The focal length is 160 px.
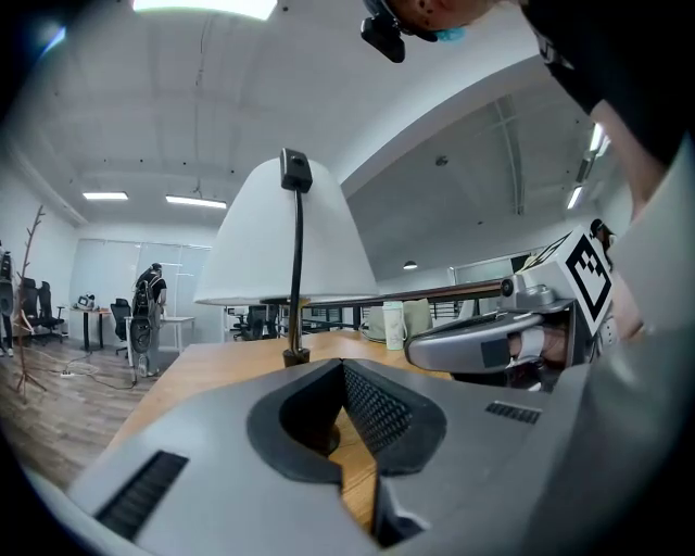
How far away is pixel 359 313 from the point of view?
51.85 inches
